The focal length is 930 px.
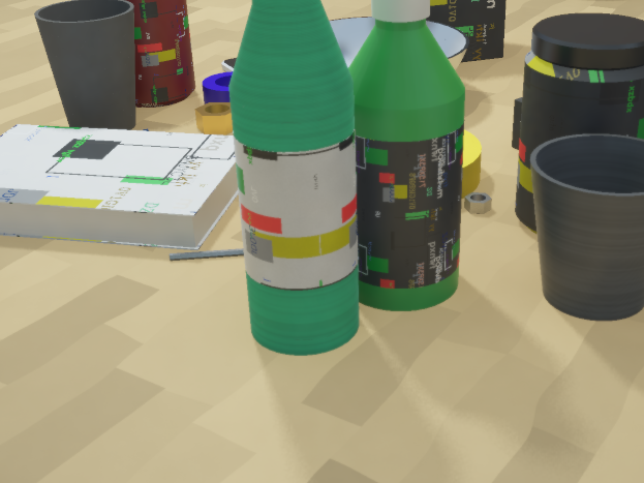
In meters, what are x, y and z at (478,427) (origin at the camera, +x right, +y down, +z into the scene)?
(0.073, 0.087, 0.429)

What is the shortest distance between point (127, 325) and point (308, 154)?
0.159m

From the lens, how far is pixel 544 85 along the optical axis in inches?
21.29

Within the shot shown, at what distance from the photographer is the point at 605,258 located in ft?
1.563

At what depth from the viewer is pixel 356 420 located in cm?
43.7

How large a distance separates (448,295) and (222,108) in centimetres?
33.3

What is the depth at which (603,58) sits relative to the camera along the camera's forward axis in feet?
1.700

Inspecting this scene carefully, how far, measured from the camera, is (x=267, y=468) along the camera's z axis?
1.349 feet

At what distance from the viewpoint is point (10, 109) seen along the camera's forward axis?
0.842 metres

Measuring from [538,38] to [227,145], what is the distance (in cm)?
24.5

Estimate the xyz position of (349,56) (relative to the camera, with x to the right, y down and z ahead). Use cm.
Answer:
(2.7, -17.6, 88.0)

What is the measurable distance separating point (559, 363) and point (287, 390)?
0.139 m

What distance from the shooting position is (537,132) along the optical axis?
21.96 inches

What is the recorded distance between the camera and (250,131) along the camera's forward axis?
434 mm

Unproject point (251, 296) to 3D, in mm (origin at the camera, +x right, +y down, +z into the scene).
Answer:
(-37, 29, 487)

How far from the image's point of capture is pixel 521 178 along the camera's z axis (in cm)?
58.7
